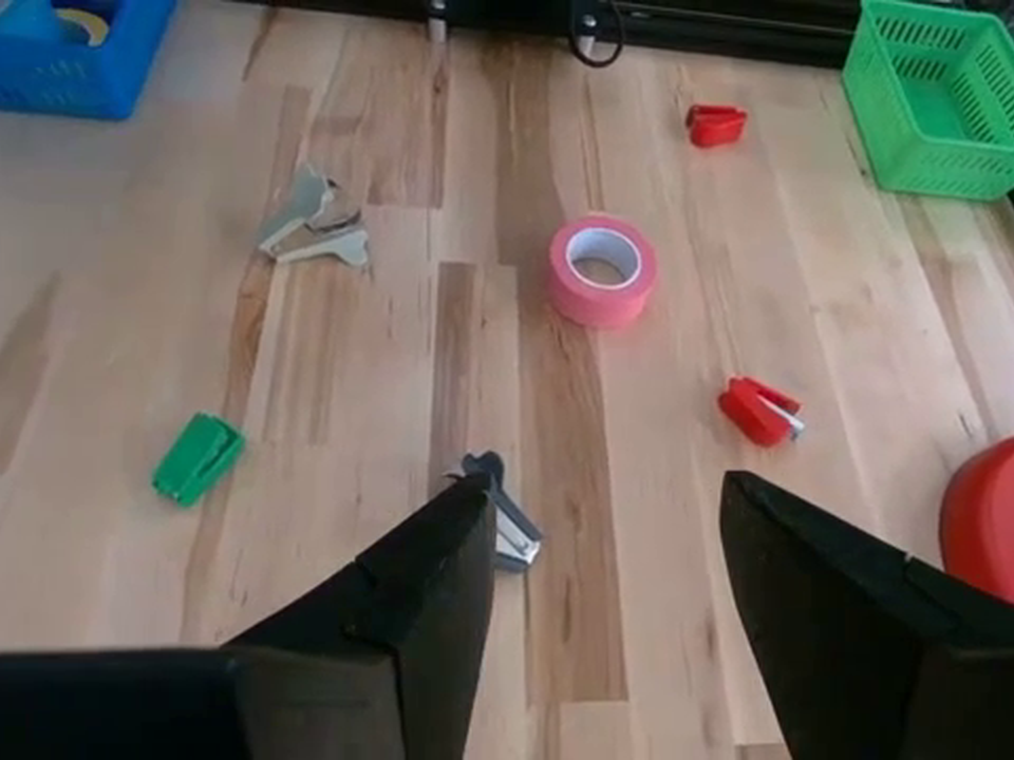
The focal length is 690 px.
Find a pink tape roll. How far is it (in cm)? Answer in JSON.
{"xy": [598, 239], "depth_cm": 39.3}
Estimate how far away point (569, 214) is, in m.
0.426
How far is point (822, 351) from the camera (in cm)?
40.2
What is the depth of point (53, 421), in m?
0.313
